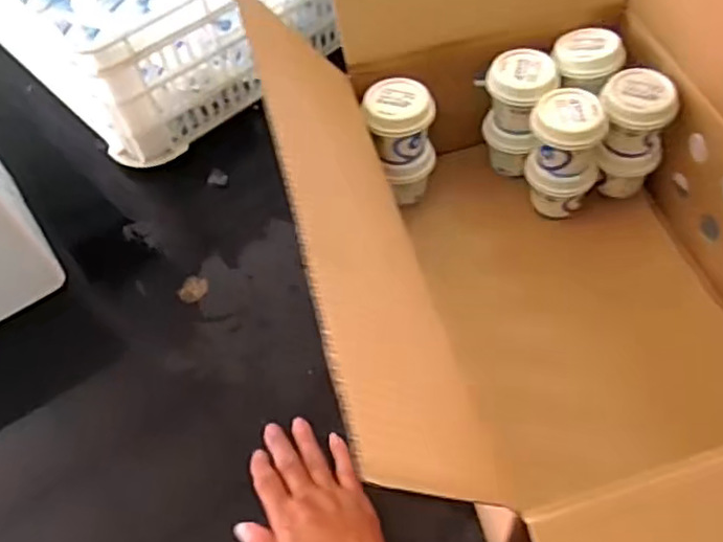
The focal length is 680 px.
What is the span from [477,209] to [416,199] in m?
0.067

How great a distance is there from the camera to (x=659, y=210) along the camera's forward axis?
71.5 cm

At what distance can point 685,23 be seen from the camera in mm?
643

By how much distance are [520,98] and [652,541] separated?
419mm

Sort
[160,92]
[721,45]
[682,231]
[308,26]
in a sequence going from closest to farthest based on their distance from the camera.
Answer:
[721,45] < [682,231] < [160,92] < [308,26]

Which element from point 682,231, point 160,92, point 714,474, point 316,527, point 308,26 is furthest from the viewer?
point 308,26

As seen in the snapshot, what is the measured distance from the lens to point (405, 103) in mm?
662

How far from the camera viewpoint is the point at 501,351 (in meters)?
0.661

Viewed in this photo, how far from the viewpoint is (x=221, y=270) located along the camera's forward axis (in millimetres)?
742

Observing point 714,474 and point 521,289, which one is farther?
point 521,289

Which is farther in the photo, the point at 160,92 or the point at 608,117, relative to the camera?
the point at 160,92

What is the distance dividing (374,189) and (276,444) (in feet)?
0.795

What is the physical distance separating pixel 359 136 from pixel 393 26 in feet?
0.560

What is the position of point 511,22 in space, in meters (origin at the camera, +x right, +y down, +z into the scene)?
(0.157, -0.260, 0.704)

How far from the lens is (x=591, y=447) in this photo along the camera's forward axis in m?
0.627

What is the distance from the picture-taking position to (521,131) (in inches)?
27.44

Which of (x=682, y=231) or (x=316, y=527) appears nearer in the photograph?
(x=316, y=527)

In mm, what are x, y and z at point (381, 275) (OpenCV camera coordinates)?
(14, 3, 467)

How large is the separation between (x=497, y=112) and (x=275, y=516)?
1.474ft

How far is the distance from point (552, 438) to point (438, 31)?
425 mm

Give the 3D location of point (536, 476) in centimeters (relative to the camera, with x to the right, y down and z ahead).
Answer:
(16.5, 19.4, 63.4)

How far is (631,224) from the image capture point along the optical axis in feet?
2.241

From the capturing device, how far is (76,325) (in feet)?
2.823
